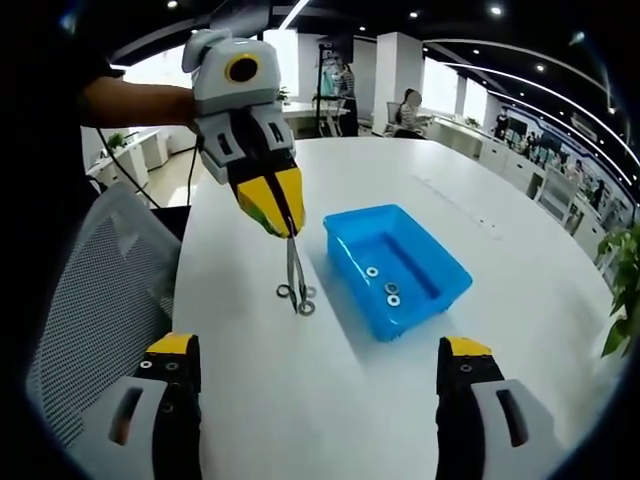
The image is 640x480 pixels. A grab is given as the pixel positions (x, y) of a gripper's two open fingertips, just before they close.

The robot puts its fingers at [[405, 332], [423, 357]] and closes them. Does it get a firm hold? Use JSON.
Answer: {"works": false, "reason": "finger_hits_object"}

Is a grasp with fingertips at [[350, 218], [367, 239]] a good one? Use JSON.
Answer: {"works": true}

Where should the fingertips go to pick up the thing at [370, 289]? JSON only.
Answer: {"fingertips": [[405, 314], [423, 337]]}

